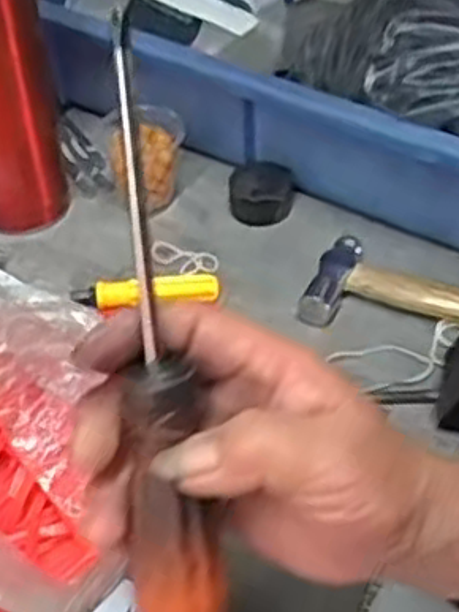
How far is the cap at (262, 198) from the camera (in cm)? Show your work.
Edges: (228, 193), (295, 193)
Physical span ≈ 4.1 cm
Span in the image = 295 - 228 = 67 px
Focal length ≈ 950 px
Distance from the camera = focal length * physical span / span in the image = 950 * 4.1 / 67 = 58.1 cm
